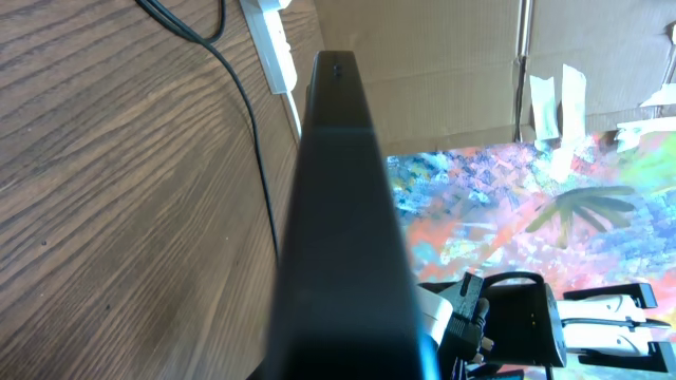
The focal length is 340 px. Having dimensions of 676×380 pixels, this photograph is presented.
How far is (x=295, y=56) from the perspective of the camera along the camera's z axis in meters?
0.571

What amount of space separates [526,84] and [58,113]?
86.9 centimetres

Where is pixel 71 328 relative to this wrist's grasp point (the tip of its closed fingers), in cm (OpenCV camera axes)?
(-13.5, 3.6, 7.7)

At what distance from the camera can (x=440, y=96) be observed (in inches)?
32.57

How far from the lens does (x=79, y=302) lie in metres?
0.178

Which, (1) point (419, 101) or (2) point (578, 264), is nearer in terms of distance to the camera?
(1) point (419, 101)

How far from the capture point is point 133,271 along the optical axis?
0.699 ft

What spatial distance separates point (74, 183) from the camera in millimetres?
182

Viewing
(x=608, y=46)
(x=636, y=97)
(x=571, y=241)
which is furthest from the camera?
(x=571, y=241)

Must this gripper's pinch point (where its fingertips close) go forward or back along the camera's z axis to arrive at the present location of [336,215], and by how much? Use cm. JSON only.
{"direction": "back", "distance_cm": 4.2}

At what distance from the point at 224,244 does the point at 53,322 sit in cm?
15.3

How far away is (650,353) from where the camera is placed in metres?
0.358

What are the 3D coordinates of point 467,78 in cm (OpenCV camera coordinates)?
(30.0, -26.2, 79.7)

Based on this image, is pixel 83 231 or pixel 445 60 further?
pixel 445 60

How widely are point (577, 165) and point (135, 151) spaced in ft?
3.393

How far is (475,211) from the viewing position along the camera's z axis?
1.023m

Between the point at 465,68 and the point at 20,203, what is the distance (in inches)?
32.25

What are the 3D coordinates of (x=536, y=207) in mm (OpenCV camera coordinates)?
(577, 48, 997)

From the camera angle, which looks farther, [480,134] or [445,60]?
[480,134]

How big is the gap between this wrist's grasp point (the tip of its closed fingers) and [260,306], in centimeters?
29.7

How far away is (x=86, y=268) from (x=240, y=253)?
162 mm

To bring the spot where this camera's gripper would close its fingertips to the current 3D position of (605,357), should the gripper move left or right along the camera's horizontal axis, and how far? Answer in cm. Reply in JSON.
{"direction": "right", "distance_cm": 29.3}

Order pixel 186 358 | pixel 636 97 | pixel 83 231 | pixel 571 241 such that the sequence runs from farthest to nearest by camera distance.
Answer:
pixel 571 241 > pixel 636 97 > pixel 83 231 > pixel 186 358

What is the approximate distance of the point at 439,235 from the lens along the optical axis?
1.085 m

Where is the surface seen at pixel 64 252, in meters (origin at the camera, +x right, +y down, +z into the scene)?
(-0.140, 0.032, 0.173)

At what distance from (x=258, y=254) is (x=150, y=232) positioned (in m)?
0.156

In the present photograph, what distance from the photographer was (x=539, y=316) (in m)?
0.230
